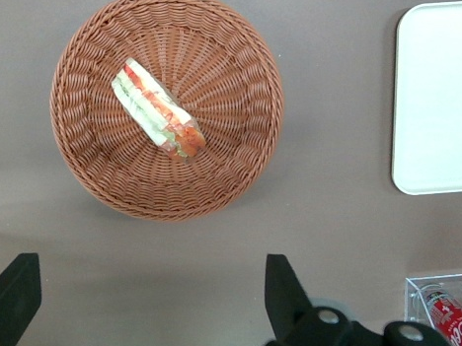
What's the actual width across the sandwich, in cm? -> 4.7 centimeters
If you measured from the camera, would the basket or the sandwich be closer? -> the sandwich
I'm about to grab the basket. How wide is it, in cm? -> 29.1 centimeters
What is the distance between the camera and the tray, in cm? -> 53.0 centimeters
